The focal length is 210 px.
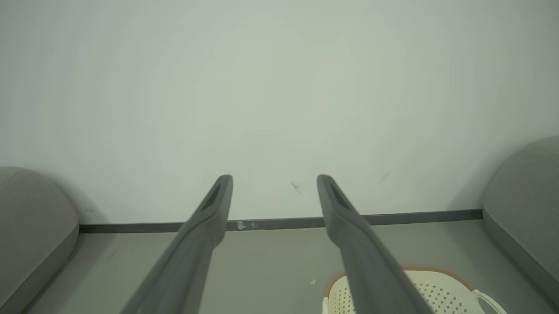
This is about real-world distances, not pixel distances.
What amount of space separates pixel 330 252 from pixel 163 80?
2.146ft

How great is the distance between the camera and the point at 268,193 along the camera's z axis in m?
0.68

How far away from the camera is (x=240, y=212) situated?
728mm

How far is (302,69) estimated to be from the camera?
18.84 inches

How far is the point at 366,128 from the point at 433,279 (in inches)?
14.17

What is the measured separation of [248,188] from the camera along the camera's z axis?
0.67m

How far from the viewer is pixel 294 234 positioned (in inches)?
27.63

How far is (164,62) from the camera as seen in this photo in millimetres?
479

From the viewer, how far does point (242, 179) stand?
0.65 metres

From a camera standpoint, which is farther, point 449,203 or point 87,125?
point 449,203

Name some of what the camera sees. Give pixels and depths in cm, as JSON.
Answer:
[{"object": "basket", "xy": [436, 292], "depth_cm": 43.3}]

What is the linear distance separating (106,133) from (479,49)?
3.088ft

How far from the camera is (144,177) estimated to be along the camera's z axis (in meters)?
0.66

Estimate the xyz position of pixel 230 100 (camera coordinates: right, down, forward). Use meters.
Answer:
(-0.123, -0.129, 0.523)

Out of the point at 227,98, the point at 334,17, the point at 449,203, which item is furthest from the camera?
the point at 449,203

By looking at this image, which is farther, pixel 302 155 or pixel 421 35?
pixel 302 155

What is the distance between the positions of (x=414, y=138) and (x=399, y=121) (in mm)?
72

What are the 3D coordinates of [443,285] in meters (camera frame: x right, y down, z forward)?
(0.333, 0.270, 0.419)
